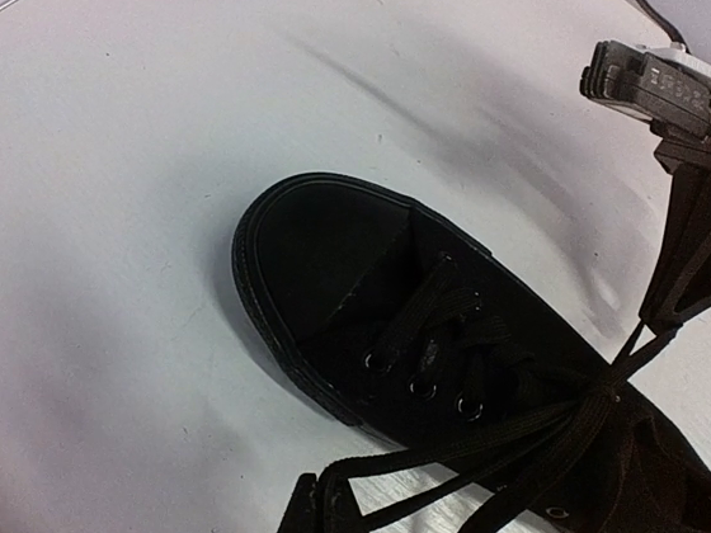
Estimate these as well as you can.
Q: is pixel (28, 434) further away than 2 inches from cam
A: Yep.
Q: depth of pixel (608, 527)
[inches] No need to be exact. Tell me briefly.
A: Depth: 5 inches.
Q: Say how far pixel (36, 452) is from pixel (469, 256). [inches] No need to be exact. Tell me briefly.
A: 8 inches
